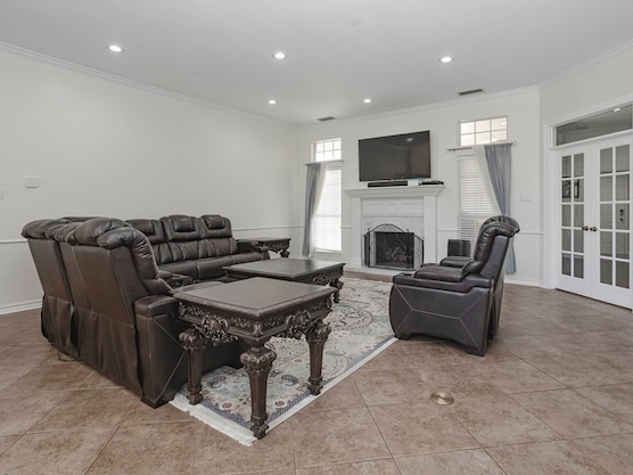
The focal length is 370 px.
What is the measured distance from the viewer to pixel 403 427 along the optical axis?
198 centimetres

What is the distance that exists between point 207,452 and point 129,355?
2.83ft

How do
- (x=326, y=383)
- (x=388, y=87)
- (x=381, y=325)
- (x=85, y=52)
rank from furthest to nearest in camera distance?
1. (x=388, y=87)
2. (x=85, y=52)
3. (x=381, y=325)
4. (x=326, y=383)

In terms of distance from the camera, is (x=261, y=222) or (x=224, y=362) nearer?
(x=224, y=362)

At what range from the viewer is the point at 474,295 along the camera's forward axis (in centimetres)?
291

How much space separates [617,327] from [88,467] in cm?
444

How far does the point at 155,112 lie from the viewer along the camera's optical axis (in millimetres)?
5651

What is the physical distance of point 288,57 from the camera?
4492 millimetres

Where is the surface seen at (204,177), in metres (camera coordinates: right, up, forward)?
(-1.92, 1.04, 6.35)

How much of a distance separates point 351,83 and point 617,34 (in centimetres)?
311

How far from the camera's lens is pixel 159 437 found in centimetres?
192

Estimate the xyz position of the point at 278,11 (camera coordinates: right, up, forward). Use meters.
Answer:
(-0.36, 2.13, 3.48)

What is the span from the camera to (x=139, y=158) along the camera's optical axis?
18.0 ft

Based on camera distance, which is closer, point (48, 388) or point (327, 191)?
point (48, 388)

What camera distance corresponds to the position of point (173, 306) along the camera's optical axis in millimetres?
2232

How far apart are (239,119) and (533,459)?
663 centimetres

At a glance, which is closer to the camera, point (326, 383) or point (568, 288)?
point (326, 383)

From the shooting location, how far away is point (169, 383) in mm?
2251

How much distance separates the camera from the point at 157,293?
2.30 m

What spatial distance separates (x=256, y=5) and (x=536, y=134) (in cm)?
441

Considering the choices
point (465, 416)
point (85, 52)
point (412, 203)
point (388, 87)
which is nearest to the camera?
point (465, 416)

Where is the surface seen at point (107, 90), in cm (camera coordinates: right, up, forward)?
(-285, 201, 510)

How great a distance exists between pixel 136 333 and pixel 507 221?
2.90 metres
